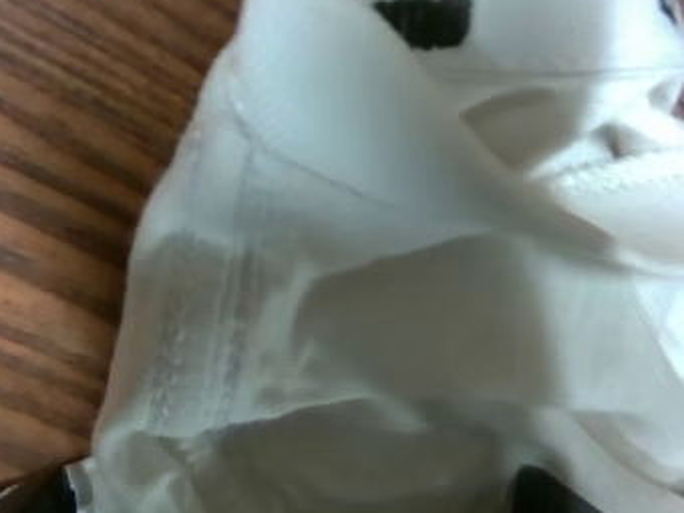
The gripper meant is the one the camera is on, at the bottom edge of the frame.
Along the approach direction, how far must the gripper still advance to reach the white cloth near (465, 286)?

0.009 m

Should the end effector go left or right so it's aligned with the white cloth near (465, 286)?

right

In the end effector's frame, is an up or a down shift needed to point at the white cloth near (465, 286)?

up

